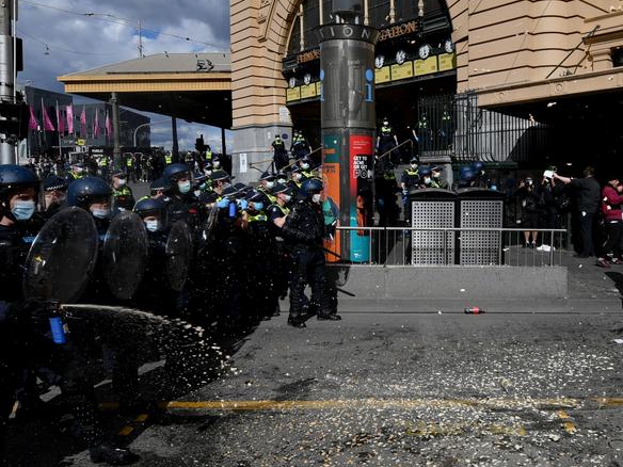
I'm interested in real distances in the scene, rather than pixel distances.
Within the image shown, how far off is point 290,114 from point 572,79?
18.9 metres

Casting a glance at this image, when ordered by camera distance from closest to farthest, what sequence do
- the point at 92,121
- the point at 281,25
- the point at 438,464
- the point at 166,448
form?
the point at 438,464
the point at 166,448
the point at 281,25
the point at 92,121

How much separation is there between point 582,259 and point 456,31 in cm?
1026

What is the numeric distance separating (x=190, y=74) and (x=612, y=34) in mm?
24615

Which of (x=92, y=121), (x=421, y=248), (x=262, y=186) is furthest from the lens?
(x=92, y=121)

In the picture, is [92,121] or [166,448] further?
[92,121]

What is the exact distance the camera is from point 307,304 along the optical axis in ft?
28.0

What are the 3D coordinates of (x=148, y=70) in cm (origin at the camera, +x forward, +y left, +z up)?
(3812, 960, 1015)

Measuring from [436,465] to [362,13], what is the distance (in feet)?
67.5

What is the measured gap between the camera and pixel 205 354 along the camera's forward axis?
6907 mm

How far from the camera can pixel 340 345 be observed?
23.3 feet

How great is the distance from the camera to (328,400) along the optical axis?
212 inches

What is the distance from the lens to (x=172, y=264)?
579 centimetres

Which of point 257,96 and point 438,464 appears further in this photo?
point 257,96

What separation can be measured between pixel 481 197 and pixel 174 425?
5.81m

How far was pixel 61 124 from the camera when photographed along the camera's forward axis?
46.1 m

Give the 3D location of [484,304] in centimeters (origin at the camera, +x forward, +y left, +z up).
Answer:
(840, -264, -109)

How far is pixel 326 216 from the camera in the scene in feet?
33.7

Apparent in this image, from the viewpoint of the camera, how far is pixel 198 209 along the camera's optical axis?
326 inches

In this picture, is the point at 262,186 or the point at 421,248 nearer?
the point at 421,248

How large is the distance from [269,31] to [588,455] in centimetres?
2774

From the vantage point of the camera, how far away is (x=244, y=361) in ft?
22.0

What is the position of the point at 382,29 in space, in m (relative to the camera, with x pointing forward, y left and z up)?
(21.90, -2.80, 7.99)
